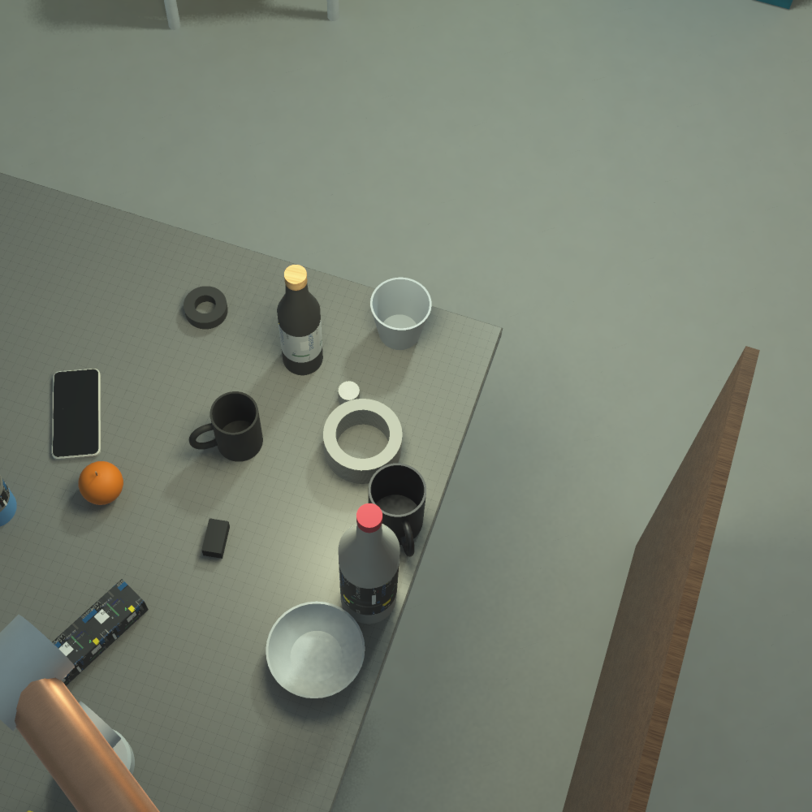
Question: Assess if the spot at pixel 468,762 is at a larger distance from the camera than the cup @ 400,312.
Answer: Yes.

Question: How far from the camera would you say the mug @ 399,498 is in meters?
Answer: Somewhere near 1.80 m.

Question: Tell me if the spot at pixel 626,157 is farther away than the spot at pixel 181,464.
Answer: Yes.

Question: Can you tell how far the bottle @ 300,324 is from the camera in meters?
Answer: It's roughly 1.76 m from the lens.

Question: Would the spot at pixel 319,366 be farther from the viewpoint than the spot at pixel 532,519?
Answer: No.

